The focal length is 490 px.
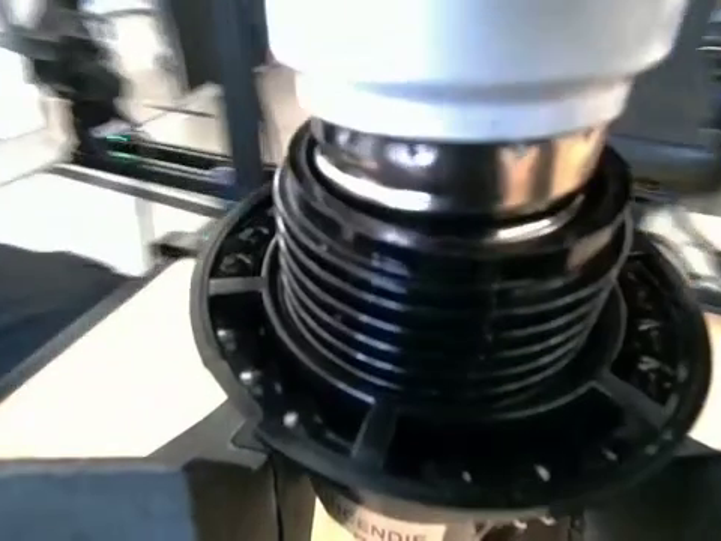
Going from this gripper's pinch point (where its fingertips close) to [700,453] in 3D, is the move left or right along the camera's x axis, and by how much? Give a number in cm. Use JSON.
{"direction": "right", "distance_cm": 3.2}

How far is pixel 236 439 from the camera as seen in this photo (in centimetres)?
6.0

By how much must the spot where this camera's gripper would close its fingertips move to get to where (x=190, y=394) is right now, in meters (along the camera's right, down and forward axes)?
(-0.125, 0.067, 0.219)

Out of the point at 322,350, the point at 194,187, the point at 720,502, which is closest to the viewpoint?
the point at 720,502

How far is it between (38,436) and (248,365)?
0.31 metres

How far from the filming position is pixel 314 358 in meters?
0.06

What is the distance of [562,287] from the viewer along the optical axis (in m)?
0.05

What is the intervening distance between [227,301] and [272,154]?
0.43m

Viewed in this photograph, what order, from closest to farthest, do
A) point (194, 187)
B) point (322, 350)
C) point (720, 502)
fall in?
point (720, 502) → point (322, 350) → point (194, 187)

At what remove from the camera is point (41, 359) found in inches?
13.84

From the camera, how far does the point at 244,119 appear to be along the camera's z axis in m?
0.46

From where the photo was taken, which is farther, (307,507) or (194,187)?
(194,187)

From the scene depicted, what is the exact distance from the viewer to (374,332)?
0.06 meters

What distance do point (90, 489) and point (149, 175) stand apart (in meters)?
0.61

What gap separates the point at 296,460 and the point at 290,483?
0.02 meters

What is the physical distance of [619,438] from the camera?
0.06 metres

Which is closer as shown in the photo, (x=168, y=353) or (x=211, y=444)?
(x=211, y=444)

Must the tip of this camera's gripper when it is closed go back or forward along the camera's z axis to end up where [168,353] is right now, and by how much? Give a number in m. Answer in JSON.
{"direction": "forward", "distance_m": 0.252}

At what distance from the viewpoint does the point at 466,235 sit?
52 mm

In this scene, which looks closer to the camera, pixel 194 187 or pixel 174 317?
pixel 174 317

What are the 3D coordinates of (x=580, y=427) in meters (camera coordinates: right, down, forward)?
(0.028, 0.020, 0.062)

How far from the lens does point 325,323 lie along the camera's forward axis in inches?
2.36

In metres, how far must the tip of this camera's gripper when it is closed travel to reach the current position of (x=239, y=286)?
0.05

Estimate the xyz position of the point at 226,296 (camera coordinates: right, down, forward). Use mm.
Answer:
(-20, 4, 70)

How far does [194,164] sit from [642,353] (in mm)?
584

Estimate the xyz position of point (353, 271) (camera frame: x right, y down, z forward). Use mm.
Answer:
(-1, 0, 55)

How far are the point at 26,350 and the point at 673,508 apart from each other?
0.43 meters
